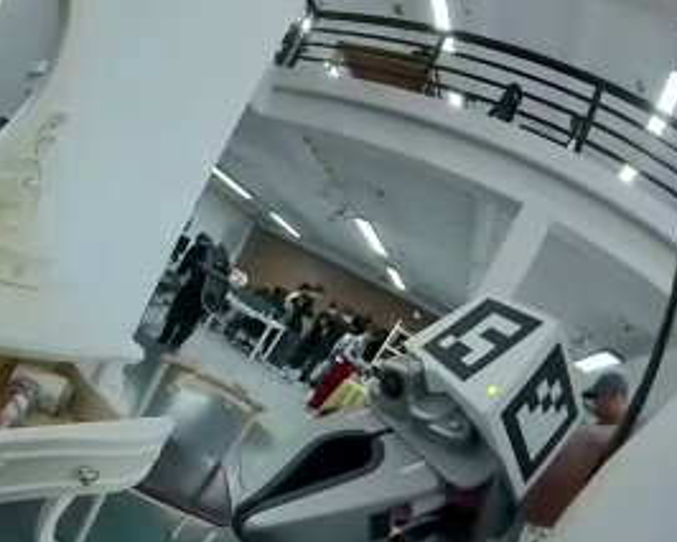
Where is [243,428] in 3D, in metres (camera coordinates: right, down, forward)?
(-0.298, 0.526, 1.210)

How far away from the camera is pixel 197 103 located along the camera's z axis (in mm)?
1211

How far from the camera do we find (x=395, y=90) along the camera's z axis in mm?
3058

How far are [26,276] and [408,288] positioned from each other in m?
5.467

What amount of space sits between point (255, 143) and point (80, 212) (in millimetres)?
3866

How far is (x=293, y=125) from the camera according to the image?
3612mm

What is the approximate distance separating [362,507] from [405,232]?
16.925ft

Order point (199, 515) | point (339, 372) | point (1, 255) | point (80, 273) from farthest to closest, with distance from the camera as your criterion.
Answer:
point (339, 372) > point (80, 273) > point (199, 515) > point (1, 255)

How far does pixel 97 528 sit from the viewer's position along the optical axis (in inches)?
37.06

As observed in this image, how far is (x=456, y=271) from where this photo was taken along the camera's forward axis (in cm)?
532.7

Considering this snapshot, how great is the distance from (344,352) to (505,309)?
5.034 m

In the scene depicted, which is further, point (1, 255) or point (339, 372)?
point (339, 372)

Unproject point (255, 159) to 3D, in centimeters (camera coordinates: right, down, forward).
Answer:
(-94.1, -140.8, 491.6)

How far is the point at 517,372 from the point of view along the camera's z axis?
18.9 centimetres

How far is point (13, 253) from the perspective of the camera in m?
0.666

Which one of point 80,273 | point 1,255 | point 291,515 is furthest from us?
point 80,273

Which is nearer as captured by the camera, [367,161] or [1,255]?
[1,255]

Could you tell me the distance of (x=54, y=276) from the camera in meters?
0.916

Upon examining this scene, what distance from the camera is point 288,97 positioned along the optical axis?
11.533 ft

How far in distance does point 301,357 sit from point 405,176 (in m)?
2.490

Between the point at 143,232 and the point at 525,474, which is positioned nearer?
the point at 525,474

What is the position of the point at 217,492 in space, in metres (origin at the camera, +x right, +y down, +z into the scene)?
(-0.341, 0.689, 1.037)

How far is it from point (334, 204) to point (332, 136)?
6.248 ft
